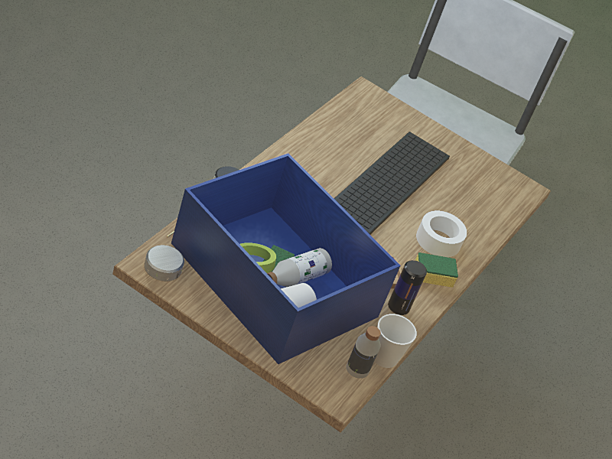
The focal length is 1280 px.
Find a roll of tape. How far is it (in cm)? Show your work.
Position in the image: (437, 241)
Endpoints: (420, 224), (462, 243)
Apparent size = sqrt((462 - 420)^2 + (243 - 224)^2) = 46 px
Physical size ≈ 11.2 cm
Distance = focal length * physical size / apparent size = 1280 * 11.2 / 46 = 311.7 cm
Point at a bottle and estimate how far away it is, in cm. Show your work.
Position in the image: (301, 268)
Endpoints: (295, 256), (304, 281)
Apparent size = sqrt((304 - 295)^2 + (281 - 256)^2) = 27 px
Physical size ≈ 5.9 cm
Distance = focal length * physical size / apparent size = 1280 * 5.9 / 27 = 279.7 cm
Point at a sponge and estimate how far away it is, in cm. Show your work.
Position in the image: (439, 269)
Endpoints: (433, 284), (438, 255)
Apparent size = sqrt((438 - 433)^2 + (284 - 255)^2) = 29 px
Physical size ≈ 7.1 cm
Distance = focal length * physical size / apparent size = 1280 * 7.1 / 29 = 313.4 cm
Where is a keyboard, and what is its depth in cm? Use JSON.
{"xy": [390, 180], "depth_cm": 324.2}
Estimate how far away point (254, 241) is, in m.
2.974
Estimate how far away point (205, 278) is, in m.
2.838
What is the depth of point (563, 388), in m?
3.883
